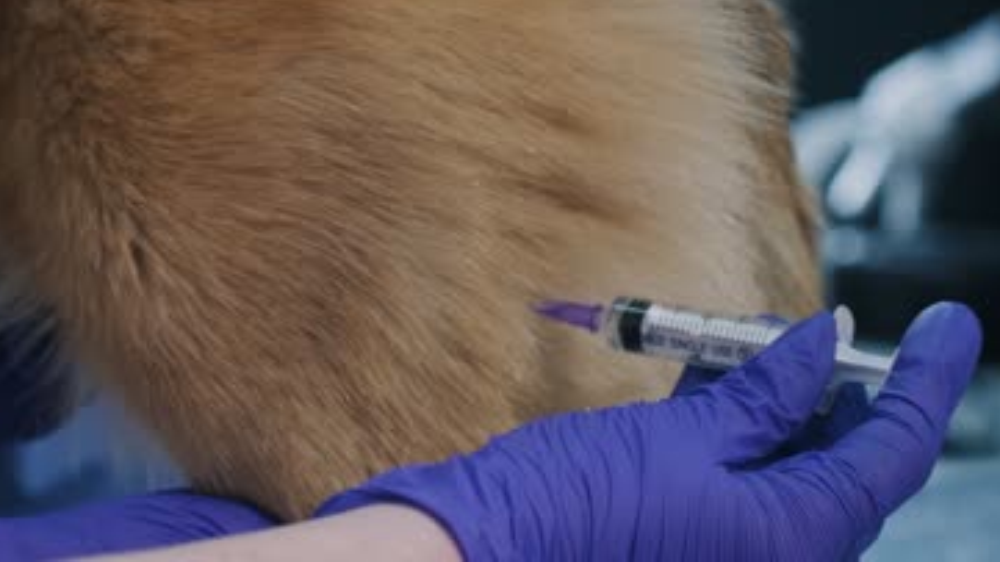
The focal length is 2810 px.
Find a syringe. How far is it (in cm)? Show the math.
Pixel: (707, 336)
Edge pixels: (536, 311), (893, 361)
Size in pixels = √((893 − 536)² + (361 − 311)²) = 360 px
True size ≈ 11.5 cm
Distance from the camera = focal length × true size / size in pixels = 2810 × 11.5 / 360 = 89.8 cm
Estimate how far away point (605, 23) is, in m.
0.924
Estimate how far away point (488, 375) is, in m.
0.892
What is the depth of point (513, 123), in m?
0.900
